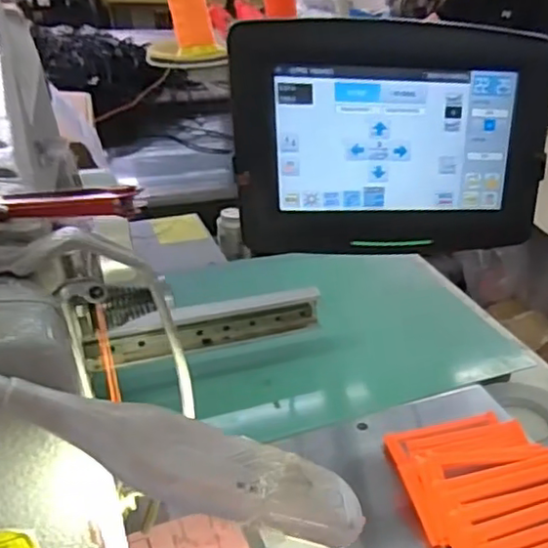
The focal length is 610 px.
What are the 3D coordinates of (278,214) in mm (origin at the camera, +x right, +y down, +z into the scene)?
(7, -36, 423)

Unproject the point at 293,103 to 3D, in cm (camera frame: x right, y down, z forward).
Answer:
(1.6, -10.1, 40.2)

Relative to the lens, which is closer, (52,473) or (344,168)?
(52,473)

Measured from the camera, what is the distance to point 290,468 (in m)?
0.202

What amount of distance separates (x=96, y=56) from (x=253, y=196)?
3.952 feet

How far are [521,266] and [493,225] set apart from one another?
86.0 cm

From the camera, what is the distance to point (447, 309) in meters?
0.638

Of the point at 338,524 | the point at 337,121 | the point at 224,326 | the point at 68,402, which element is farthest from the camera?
the point at 224,326

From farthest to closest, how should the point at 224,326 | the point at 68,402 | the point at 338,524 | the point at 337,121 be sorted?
the point at 224,326 > the point at 337,121 > the point at 338,524 > the point at 68,402

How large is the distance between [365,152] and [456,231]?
0.086 m

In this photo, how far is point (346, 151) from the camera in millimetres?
410

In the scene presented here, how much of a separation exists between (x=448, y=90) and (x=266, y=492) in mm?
303

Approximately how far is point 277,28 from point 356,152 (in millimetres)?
81

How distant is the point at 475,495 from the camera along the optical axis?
0.385 m

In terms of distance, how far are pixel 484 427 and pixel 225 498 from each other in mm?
359

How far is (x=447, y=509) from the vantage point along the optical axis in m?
0.380

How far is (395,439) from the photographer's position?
18.71 inches

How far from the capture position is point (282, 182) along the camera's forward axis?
16.37 inches

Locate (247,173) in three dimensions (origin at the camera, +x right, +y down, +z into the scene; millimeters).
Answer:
(-12, -60, 414)

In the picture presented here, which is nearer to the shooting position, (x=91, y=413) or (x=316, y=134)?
(x=91, y=413)

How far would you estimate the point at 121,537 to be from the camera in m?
0.210

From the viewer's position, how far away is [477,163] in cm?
41.3
